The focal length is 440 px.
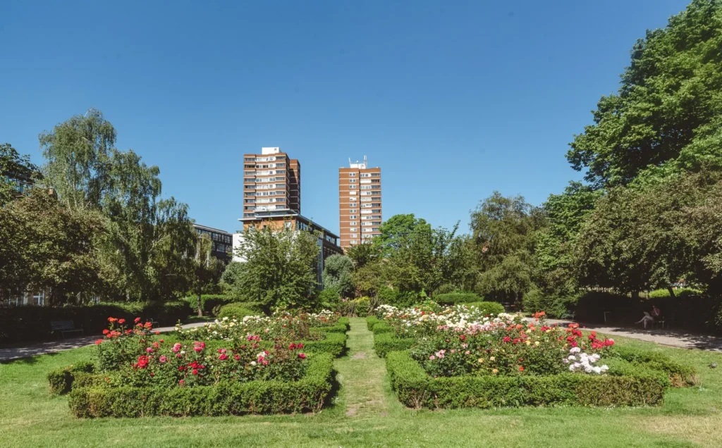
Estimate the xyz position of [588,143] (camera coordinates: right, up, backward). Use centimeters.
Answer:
(1292, 459, -2488)

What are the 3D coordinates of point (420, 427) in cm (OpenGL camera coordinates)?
(88, -301, -645)

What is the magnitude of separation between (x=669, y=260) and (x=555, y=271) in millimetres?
6632

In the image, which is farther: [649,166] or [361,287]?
[361,287]

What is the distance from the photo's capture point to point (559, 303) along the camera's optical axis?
2656 centimetres

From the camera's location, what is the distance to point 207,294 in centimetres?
4456

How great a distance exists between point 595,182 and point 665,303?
24.6ft

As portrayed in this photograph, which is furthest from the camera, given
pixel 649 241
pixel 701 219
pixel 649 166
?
pixel 649 166

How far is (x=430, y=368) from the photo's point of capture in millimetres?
8523

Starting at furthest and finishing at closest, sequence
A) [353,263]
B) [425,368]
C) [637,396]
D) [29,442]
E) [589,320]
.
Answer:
1. [353,263]
2. [589,320]
3. [425,368]
4. [637,396]
5. [29,442]

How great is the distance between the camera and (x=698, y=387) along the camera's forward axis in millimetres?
8547

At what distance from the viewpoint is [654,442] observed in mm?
5609

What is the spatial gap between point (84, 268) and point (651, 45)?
30128 mm

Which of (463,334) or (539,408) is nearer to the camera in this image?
(539,408)

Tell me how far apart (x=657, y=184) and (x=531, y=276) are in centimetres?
1320

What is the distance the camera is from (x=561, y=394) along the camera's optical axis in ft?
24.3

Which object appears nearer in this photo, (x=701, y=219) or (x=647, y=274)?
(x=701, y=219)

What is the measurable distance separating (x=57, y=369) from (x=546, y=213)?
114ft

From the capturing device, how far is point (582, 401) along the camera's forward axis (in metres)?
7.37

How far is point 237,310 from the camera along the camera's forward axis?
19.3m

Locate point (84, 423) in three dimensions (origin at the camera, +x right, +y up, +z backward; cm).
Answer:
(-438, -317, -695)

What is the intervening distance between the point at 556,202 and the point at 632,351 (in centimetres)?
1652

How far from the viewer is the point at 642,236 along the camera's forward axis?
16031 mm
